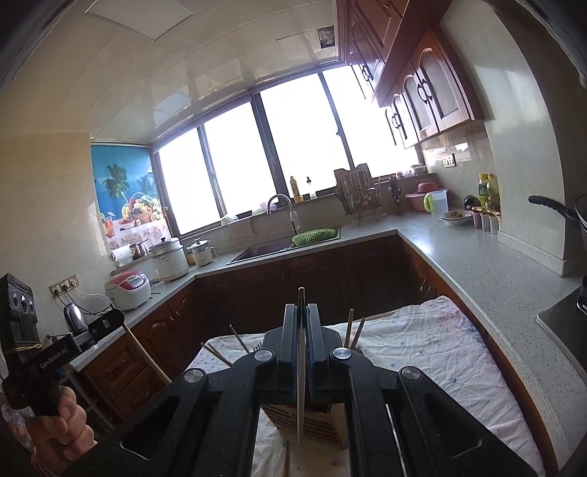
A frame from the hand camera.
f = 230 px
the surface at (178, 208) z-depth (m): 2.50
camera depth of the surface at (170, 294) (m): 1.37
range to the surface at (249, 214) (m): 2.25
the surface at (166, 130) observed depth (m): 2.06
range to the surface at (250, 229) (m): 2.16
nearer item, the surface at (160, 288) vs the surface at (132, 217): surface at (160, 288)
